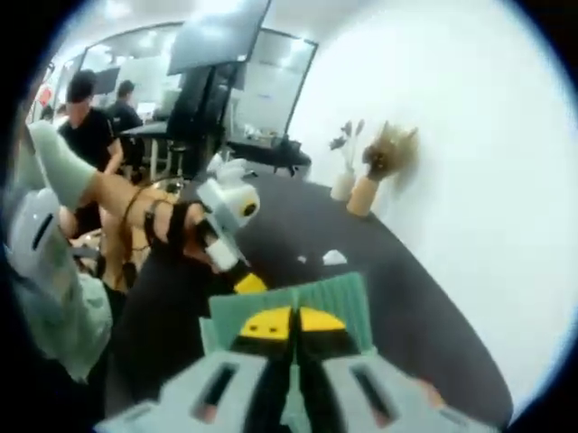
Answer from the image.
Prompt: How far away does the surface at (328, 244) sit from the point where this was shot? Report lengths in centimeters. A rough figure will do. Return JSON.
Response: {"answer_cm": 43}

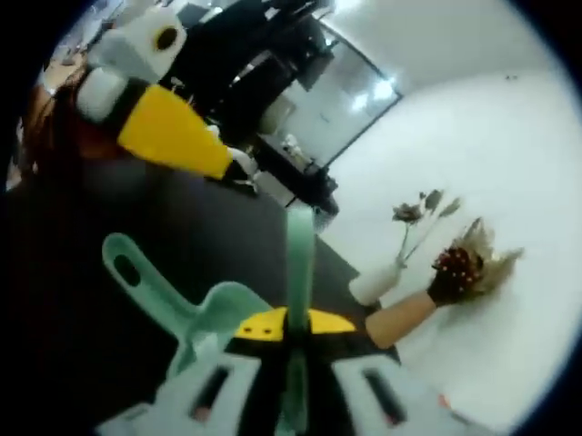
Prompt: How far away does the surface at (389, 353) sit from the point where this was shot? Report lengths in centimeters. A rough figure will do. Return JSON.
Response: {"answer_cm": 31}

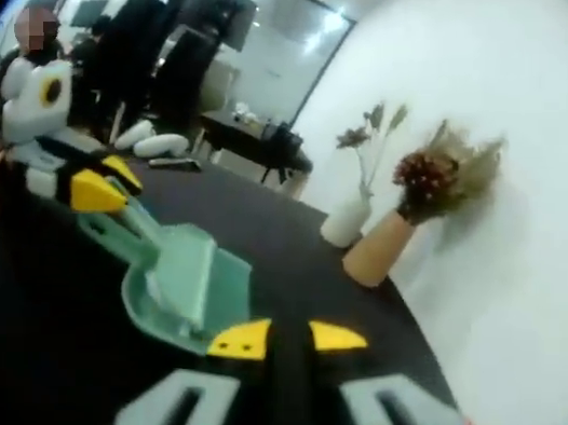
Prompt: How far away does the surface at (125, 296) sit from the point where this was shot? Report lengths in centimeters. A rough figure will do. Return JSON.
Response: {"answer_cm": 14}

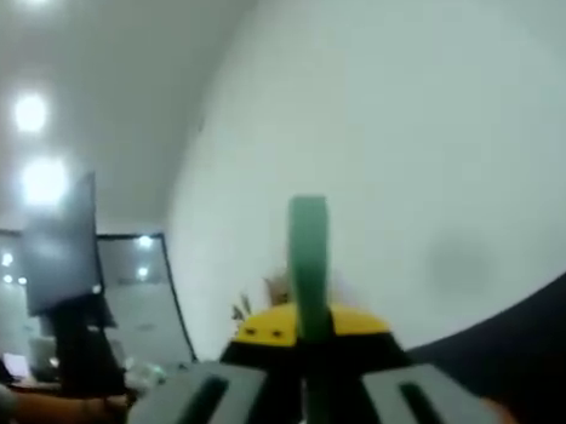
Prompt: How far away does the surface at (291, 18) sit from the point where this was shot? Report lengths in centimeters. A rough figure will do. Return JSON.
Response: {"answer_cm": 82}

